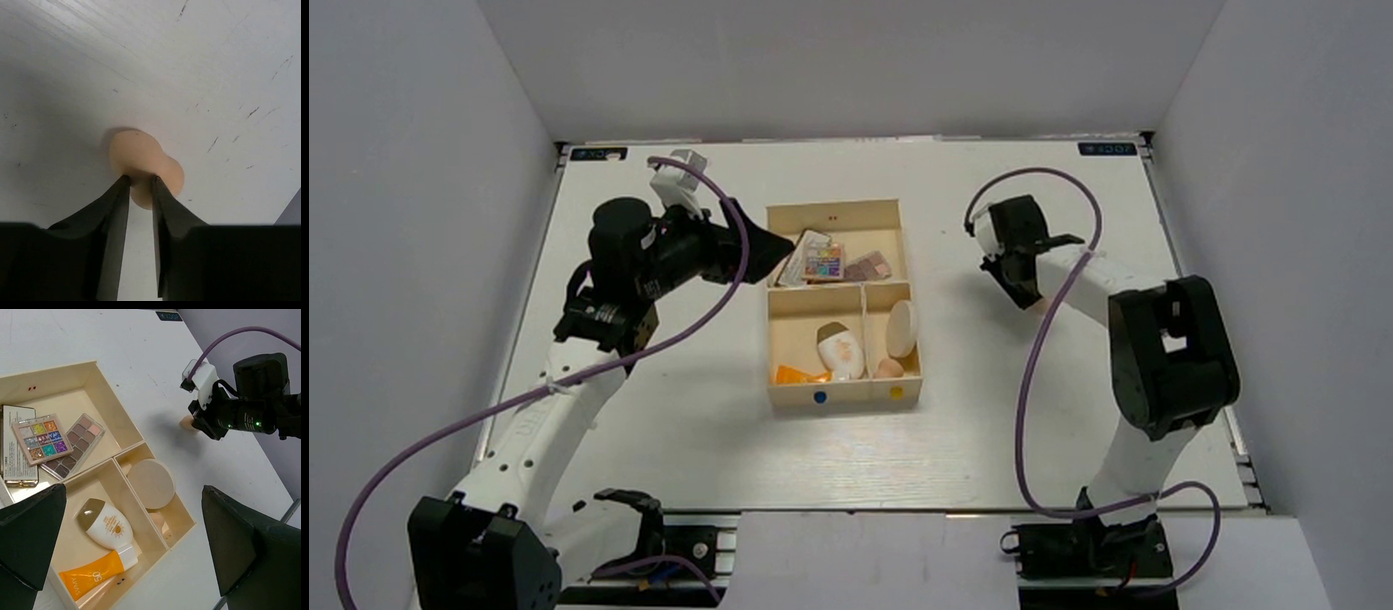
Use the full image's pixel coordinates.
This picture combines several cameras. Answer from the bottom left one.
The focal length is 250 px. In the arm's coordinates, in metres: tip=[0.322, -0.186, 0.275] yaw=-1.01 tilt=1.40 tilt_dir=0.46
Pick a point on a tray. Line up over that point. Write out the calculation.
Tray: at (64, 381)
Spot straight below the gripper: (43, 546)
Offset right in the image ≈ -0.023 m, after correcting for the viewing angle (in raw pixels, the point is right of the landing spot)
Offset up in the image ≈ 0.264 m
Image right, in the arm's axes = (cos(yaw), sin(yaw)) = (cos(-1.01), sin(-1.01)) = (0.532, -0.847)
Image up, in the arm's axes = (-sin(yaw), cos(yaw)) = (0.847, 0.532)
Move = offset right · image right + offset up · image up = -0.023 · (0.532, -0.847) + 0.264 · (0.847, 0.532) = (0.211, 0.160) m
Target = tip + move = (0.322, -0.186) + (0.211, 0.160) = (0.533, -0.026) m
Distance to move = √(0.211² + 0.160²) = 0.265 m
Already lined up (within 0.02 m)? 0.265 ≥ 0.02, so no
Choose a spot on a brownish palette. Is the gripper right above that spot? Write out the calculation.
Brownish palette: at (74, 447)
Spot straight below the gripper: (43, 546)
Offset right in the image ≈ 0.017 m
Offset up in the image ≈ 0.159 m
Image right, in the arm's axes = (cos(yaw), sin(yaw)) = (cos(-1.01), sin(-1.01)) = (0.532, -0.847)
Image up, in the arm's axes = (-sin(yaw), cos(yaw)) = (0.847, 0.532)
Move = offset right · image right + offset up · image up = 0.017 · (0.532, -0.847) + 0.159 · (0.847, 0.532) = (0.144, 0.070) m
Target = tip + move = (0.322, -0.186) + (0.144, 0.070) = (0.466, -0.116) m
Distance to move = √(0.144² + 0.070²) = 0.160 m
Lined up (within 0.02 m)? 0.160 ≥ 0.02, so no
